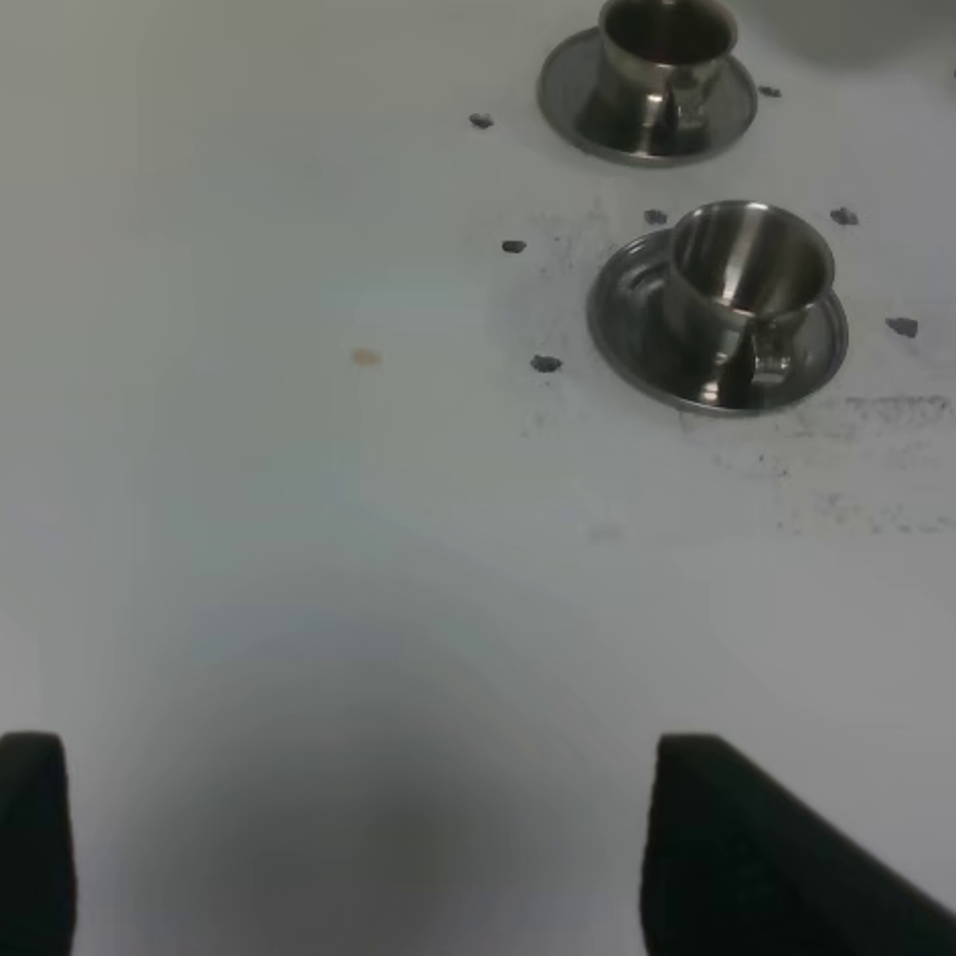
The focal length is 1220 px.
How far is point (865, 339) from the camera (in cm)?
47.6
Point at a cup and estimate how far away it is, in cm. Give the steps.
Position in the image: (752, 268)
Opposite edges: (715, 370), (769, 206)
Span in the image = √((769 − 715)² + (370 − 206)²) = 173 px
Physical span ≈ 6.4 cm
Depth = focal length × physical span ÷ span in the image = 1220 × 6.4 ÷ 173 = 45.1 cm
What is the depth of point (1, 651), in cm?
39.9
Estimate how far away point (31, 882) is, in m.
0.106
